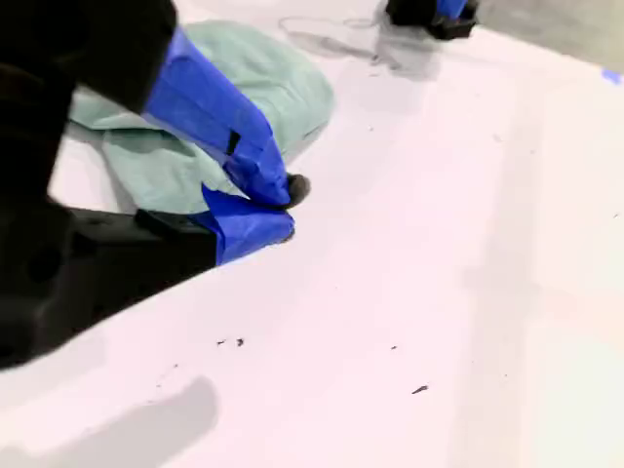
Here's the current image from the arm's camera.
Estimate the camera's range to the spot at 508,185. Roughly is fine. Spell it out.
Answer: Twenty-six centimetres
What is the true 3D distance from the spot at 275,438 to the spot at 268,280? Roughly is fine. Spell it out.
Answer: Seven centimetres
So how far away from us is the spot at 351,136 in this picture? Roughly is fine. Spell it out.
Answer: Twenty-seven centimetres
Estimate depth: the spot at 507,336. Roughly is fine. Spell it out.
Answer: Eighteen centimetres
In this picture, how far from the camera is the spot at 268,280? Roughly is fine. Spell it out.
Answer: Eighteen centimetres
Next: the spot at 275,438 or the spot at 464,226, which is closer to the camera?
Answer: The spot at 275,438
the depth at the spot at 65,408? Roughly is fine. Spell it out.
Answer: Fourteen centimetres
